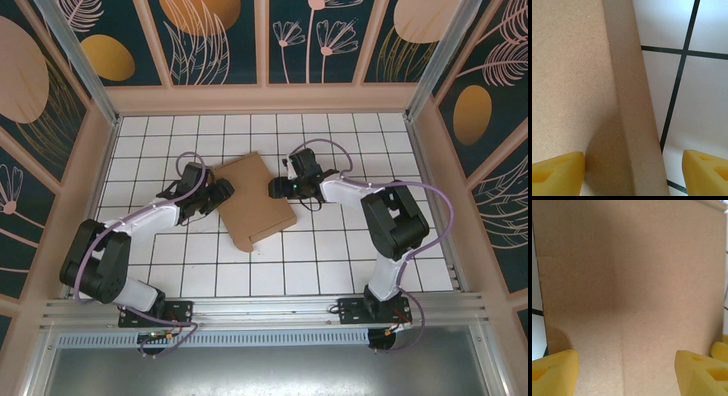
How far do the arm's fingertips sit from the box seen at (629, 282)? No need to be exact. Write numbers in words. two inches
